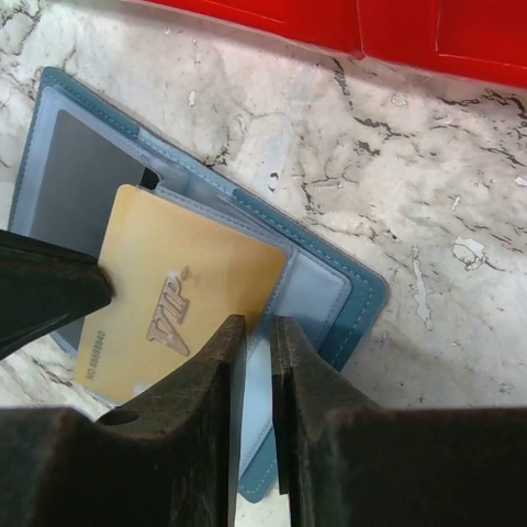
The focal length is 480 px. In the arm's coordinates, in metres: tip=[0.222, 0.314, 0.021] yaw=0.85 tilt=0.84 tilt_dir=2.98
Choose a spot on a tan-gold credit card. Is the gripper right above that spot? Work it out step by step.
Tan-gold credit card: at (192, 273)
Spot straight below the gripper: (266, 322)
Offset right in the picture ≈ -0.024 m
Offset up in the picture ≈ 0.015 m
Picture right, in the arm's axes = (cos(yaw), sin(yaw)) = (cos(0.85), sin(0.85)) = (0.660, 0.751)
Picture up, in the arm's axes = (-sin(yaw), cos(yaw)) = (-0.751, 0.660)
Move = offset right × picture right + offset up × picture up = -0.024 × (0.660, 0.751) + 0.015 × (-0.751, 0.660) = (-0.027, -0.008) m
Target = tip + move = (0.222, 0.314) + (-0.027, -0.008) = (0.195, 0.306) m
Distance to move = √((-0.027)² + (-0.008)²) = 0.028 m
Lined up (within 0.02 m)? 0.028 ≥ 0.02, so no
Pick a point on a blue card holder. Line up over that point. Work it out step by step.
Blue card holder: at (92, 153)
Spot straight below the gripper: (266, 322)
Offset right in the picture ≈ -0.075 m
Offset up in the picture ≈ 0.055 m
Picture right, in the arm's axes = (cos(yaw), sin(yaw)) = (cos(0.85), sin(0.85)) = (0.660, 0.751)
Picture up, in the arm's axes = (-sin(yaw), cos(yaw)) = (-0.751, 0.660)
Move = offset right × picture right + offset up × picture up = -0.075 × (0.660, 0.751) + 0.055 × (-0.751, 0.660) = (-0.091, -0.020) m
Target = tip + move = (0.222, 0.314) + (-0.091, -0.020) = (0.131, 0.294) m
Distance to move = √((-0.091)² + (-0.020)²) = 0.093 m
Already lined up (within 0.02 m)? 0.093 ≥ 0.02, so no
